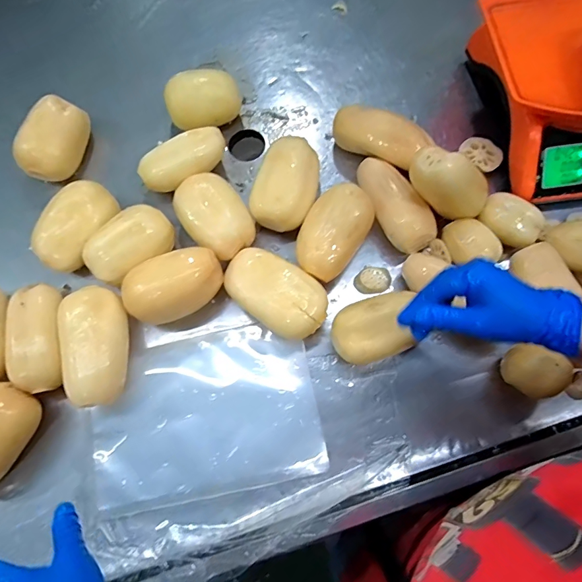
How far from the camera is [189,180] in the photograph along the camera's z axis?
570 mm

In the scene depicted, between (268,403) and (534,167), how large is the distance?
18.26 inches

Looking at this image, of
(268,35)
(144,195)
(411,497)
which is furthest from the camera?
(268,35)

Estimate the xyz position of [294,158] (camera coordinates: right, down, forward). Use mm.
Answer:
(5, -181, 569)

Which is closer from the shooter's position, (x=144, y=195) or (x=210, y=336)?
(x=210, y=336)

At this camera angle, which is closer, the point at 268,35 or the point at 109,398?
the point at 109,398

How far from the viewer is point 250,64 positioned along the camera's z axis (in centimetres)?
70.8

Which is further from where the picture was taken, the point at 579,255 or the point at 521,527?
the point at 579,255

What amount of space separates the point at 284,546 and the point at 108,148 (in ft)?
2.047

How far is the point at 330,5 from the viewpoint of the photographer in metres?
0.735

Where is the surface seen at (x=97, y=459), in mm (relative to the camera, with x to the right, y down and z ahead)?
(-244, 212, 524)

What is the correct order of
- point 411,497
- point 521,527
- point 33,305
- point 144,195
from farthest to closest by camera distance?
point 144,195 → point 33,305 → point 411,497 → point 521,527

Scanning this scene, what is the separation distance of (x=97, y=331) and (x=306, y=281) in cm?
26.6

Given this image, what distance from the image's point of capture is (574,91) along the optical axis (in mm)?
538

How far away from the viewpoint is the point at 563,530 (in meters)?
0.237

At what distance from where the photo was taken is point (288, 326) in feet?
1.700

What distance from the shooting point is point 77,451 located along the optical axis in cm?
53.0

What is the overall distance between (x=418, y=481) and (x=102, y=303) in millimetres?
443

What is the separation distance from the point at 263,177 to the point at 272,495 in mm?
409

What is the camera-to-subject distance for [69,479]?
1.699 feet

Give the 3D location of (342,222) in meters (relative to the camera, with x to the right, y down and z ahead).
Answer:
(0.066, -0.088, 0.528)

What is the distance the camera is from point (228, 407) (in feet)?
1.743

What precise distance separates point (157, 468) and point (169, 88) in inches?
20.68
